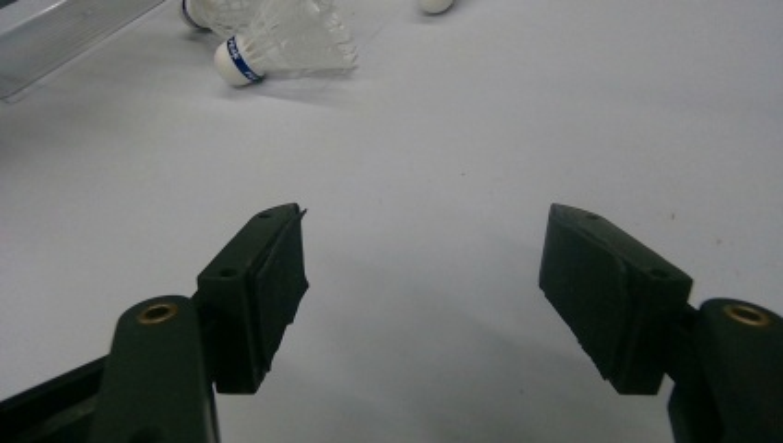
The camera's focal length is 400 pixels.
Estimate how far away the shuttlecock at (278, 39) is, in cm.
23.3
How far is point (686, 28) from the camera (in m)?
0.206
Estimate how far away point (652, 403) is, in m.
0.101
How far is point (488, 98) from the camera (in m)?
0.195
